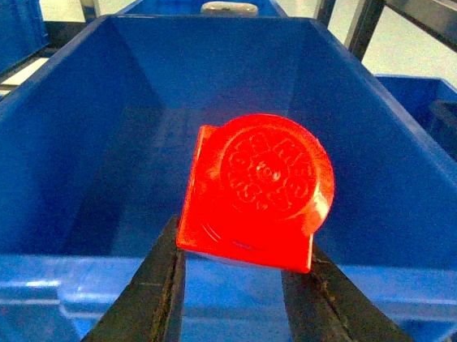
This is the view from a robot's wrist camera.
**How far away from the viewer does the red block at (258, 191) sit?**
The camera is 6.8 centimeters from the red block at (258, 191).

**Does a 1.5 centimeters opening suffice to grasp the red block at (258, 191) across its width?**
No.

